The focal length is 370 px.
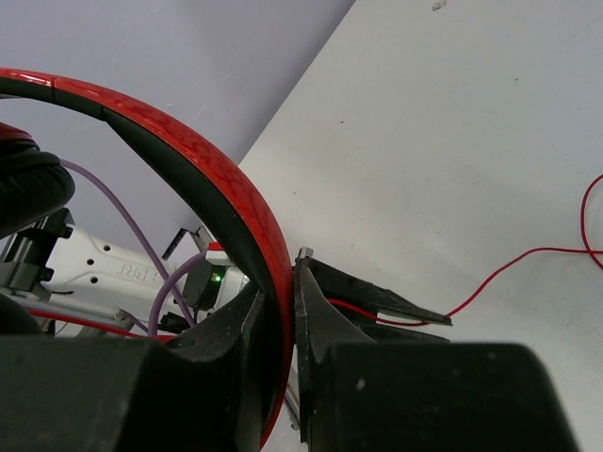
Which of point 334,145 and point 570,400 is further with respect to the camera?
point 334,145

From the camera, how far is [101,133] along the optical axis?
77.2cm

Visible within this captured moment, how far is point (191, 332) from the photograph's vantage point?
0.265 ft

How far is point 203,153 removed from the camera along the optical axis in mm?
105

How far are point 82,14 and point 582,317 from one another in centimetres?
88.7

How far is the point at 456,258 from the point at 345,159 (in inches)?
11.55

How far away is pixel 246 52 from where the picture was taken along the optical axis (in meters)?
0.84

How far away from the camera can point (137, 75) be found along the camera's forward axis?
2.480 ft

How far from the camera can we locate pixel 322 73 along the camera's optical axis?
843mm

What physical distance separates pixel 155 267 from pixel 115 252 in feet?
0.14

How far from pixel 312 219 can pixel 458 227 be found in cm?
26.6

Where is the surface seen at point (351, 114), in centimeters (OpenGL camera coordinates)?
(9.8, 22.9, -71.9)

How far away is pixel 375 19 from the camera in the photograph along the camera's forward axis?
0.79 meters

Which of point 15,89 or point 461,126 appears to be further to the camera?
point 461,126

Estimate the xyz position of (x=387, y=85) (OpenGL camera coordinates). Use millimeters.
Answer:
(160, 272, -684)

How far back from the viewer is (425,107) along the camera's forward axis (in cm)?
60.3

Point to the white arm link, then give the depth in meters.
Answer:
[116, 269], 0.386 meters

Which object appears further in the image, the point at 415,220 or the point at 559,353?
the point at 415,220
